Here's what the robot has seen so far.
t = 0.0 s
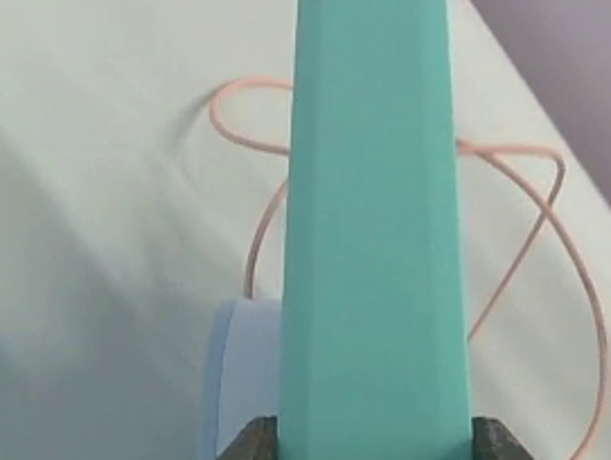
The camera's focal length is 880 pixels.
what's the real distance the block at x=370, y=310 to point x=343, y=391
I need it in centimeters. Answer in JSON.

{"estimate_cm": 1.5}

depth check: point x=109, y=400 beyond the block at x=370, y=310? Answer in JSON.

{"estimate": true}

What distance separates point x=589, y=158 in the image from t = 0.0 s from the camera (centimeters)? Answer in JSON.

{"estimate_cm": 68.5}

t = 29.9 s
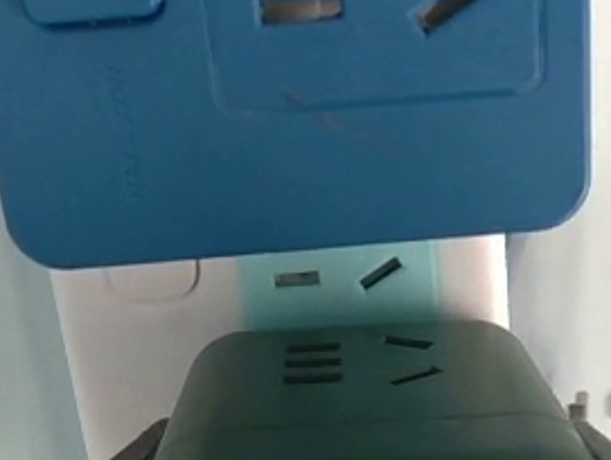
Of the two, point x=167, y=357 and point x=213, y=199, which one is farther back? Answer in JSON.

{"estimate": "point x=167, y=357"}

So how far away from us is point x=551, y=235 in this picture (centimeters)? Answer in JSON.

{"estimate_cm": 33.1}

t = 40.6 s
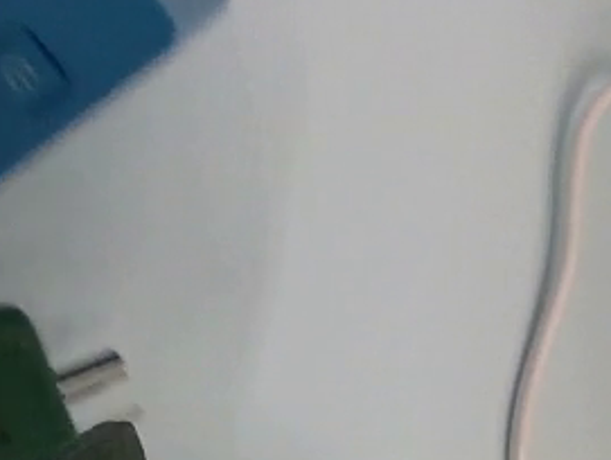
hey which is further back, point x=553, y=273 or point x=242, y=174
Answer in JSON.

{"estimate": "point x=553, y=273"}

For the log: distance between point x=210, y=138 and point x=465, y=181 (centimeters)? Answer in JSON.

{"estimate_cm": 9.0}

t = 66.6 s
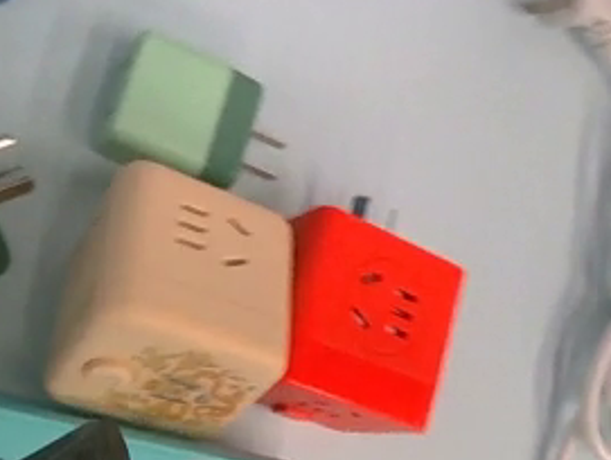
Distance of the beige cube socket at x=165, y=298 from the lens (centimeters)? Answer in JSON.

{"estimate_cm": 25.1}

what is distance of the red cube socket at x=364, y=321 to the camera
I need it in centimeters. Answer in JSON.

{"estimate_cm": 27.8}

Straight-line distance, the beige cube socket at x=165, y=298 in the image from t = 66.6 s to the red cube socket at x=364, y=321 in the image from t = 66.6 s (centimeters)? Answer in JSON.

{"estimate_cm": 6.4}

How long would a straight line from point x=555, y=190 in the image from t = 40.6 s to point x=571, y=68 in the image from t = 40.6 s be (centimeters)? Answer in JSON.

{"estimate_cm": 4.5}

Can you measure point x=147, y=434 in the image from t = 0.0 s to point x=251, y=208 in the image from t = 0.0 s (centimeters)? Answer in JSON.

{"estimate_cm": 11.9}

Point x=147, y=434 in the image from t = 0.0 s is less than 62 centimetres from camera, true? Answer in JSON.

{"estimate": true}

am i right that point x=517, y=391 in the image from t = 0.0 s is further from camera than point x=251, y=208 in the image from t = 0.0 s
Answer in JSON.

{"estimate": true}

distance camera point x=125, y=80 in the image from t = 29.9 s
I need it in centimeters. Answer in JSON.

{"estimate_cm": 10.9}

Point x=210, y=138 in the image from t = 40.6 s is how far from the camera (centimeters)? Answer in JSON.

{"estimate_cm": 25.5}

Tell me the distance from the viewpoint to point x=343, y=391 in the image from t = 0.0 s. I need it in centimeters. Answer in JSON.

{"estimate_cm": 13.2}

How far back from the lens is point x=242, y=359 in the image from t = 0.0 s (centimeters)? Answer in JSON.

{"estimate_cm": 28.2}

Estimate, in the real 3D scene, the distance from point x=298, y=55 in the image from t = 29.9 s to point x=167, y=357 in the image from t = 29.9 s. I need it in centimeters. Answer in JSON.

{"estimate_cm": 5.9}

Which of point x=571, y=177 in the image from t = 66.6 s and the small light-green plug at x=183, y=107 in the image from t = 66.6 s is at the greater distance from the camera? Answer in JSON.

{"estimate": "point x=571, y=177 in the image from t = 66.6 s"}

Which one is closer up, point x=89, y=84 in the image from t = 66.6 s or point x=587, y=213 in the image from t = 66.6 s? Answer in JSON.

{"estimate": "point x=89, y=84 in the image from t = 66.6 s"}

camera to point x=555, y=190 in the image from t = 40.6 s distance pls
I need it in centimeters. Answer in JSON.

{"estimate_cm": 31.5}

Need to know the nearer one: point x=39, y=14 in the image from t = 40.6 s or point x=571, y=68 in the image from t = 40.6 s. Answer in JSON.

{"estimate": "point x=39, y=14 in the image from t = 40.6 s"}

